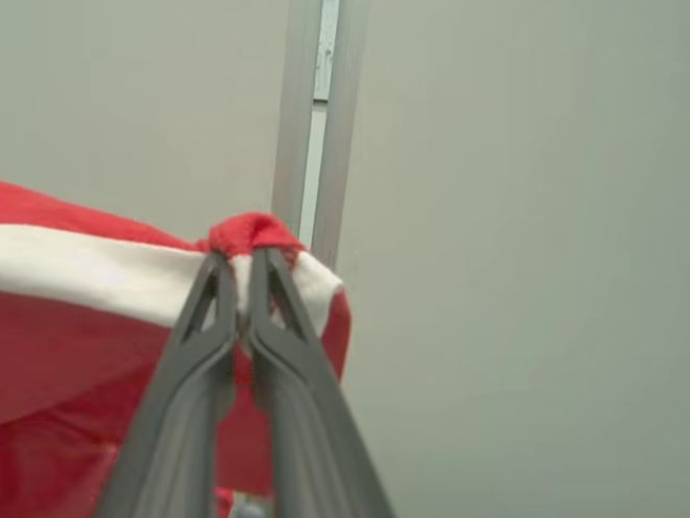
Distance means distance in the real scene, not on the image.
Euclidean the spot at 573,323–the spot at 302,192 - 333 millimetres
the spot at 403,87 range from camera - 584 millimetres
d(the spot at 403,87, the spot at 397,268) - 204 millimetres
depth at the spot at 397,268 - 634 millimetres
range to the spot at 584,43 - 576 millimetres
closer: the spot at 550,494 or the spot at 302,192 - the spot at 302,192
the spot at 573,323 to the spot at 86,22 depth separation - 114 millimetres
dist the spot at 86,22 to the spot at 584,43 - 535 millimetres
